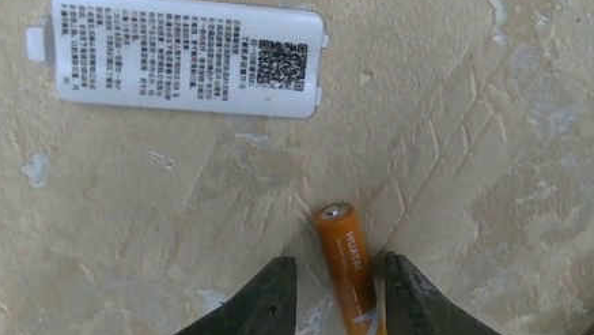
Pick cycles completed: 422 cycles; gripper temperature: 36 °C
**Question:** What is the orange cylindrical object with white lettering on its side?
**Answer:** A HUATAI battery

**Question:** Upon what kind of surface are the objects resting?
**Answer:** They are resting on a mottled beige surface with a rough, uneven texture.

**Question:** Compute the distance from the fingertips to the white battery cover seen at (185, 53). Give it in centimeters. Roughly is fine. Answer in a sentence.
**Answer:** The straight-line distance between the gripper tips and the white battery cover seen at (185, 53) is 6 cm.

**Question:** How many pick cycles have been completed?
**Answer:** A total of 422 pick cycles have been completed.

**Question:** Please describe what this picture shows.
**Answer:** A dark two-fingered gripper is positioned around an orange battery on a mottled beige surface, with a white plastic cover bearing printed text and a QR code lying nearby.

